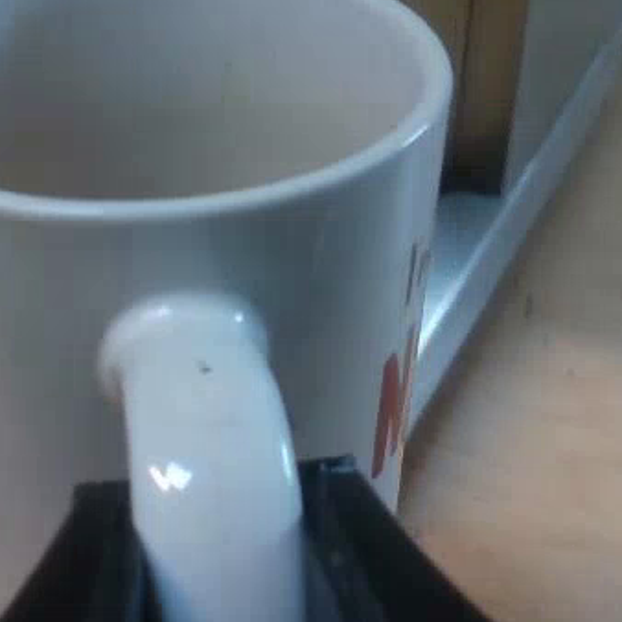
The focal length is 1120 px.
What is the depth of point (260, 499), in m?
0.100
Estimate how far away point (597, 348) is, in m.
0.411
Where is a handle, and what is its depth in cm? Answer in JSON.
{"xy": [184, 367], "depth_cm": 11.5}
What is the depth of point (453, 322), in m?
0.356
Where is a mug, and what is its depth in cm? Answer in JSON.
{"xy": [144, 170], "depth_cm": 19.2}
